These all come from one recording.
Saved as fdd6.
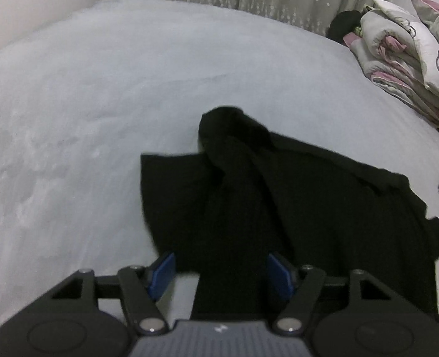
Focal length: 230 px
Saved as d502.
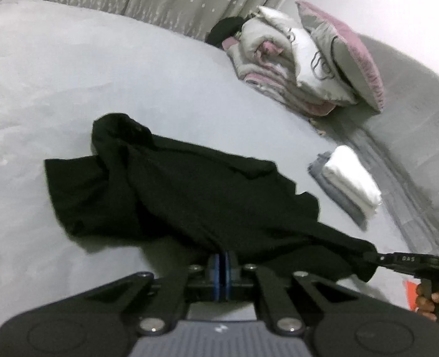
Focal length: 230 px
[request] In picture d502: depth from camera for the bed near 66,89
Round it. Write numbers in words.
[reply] thirty-two centimetres
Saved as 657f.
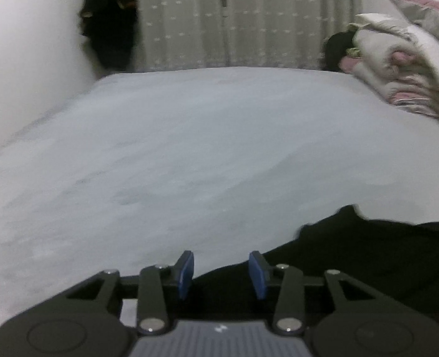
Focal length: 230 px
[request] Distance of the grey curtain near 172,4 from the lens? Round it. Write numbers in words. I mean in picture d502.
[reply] one hundred eighty centimetres
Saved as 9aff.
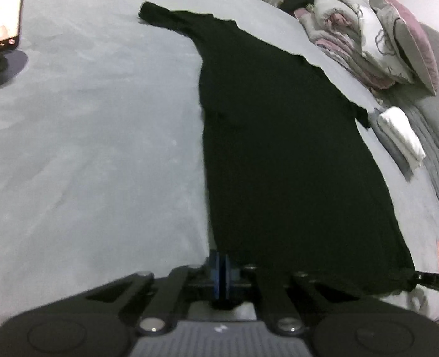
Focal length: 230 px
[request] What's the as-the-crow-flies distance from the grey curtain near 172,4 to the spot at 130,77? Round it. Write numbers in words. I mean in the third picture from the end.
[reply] two hundred one centimetres
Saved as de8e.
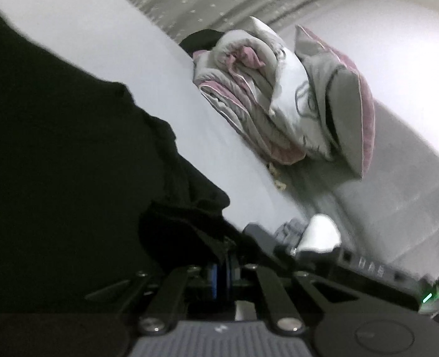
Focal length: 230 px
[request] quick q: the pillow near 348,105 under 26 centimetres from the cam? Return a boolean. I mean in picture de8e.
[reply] false
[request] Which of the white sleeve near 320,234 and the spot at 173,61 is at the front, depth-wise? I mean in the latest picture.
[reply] the white sleeve near 320,234
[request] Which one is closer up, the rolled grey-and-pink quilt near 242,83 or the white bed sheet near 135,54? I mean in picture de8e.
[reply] the white bed sheet
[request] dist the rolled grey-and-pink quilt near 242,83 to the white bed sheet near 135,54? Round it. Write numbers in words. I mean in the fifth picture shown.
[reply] thirty-nine centimetres
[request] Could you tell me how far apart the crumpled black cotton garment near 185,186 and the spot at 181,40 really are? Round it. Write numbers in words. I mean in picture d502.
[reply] one hundred five centimetres
